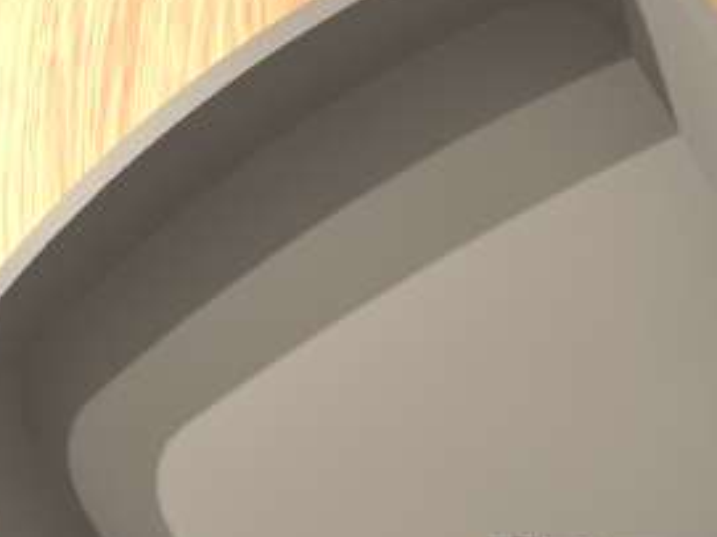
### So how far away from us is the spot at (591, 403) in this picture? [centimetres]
13.8 cm

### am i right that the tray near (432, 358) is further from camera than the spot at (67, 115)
no

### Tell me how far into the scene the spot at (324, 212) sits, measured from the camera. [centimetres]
16.0 cm

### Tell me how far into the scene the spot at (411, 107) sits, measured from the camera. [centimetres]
15.6 cm

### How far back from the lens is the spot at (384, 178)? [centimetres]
15.6 cm

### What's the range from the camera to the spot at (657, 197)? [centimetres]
13.8 cm

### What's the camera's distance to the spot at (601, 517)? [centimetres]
13.5 cm

